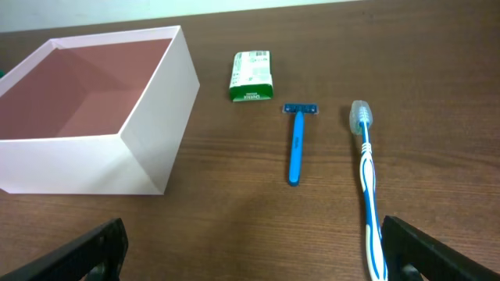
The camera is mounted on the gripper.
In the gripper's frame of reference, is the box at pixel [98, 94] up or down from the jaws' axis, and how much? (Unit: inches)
down by 1.3
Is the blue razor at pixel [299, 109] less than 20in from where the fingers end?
Yes
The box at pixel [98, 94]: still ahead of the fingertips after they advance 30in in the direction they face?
No
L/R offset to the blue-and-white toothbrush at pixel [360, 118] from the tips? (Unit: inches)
right by 4.7
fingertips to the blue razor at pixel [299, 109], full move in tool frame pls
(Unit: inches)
right by 2.4 / down by 1.0 / forward by 8.9
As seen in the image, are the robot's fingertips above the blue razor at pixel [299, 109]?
No
